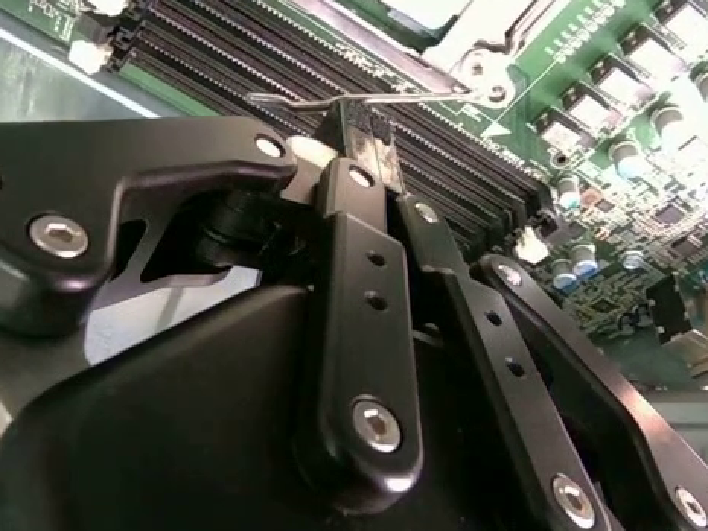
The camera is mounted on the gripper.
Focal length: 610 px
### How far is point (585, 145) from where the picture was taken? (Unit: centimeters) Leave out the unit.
19.3

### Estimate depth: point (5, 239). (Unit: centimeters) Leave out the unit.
6.6

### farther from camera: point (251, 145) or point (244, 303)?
point (251, 145)

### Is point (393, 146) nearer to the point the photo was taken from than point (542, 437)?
no

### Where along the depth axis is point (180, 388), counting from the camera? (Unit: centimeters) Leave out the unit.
6.8

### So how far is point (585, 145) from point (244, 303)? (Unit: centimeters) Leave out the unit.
14.5

